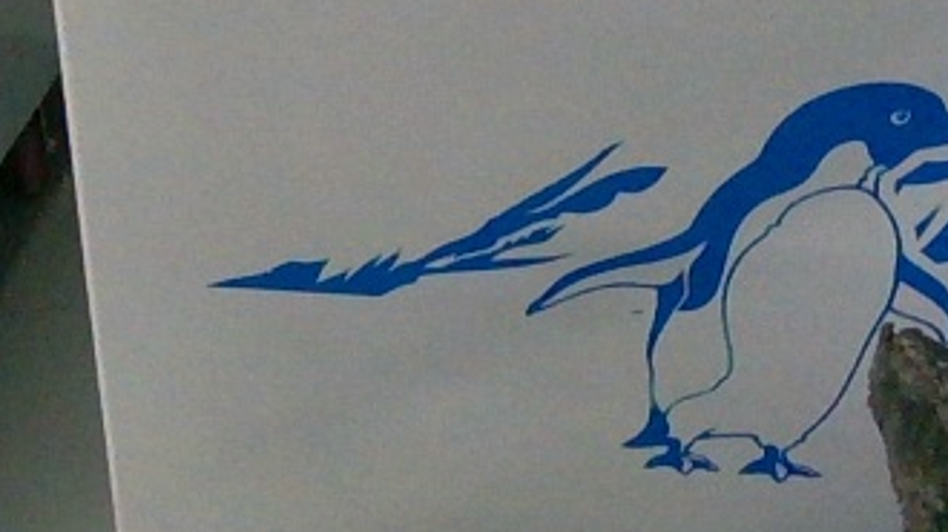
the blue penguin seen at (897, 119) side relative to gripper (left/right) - right
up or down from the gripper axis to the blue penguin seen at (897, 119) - down
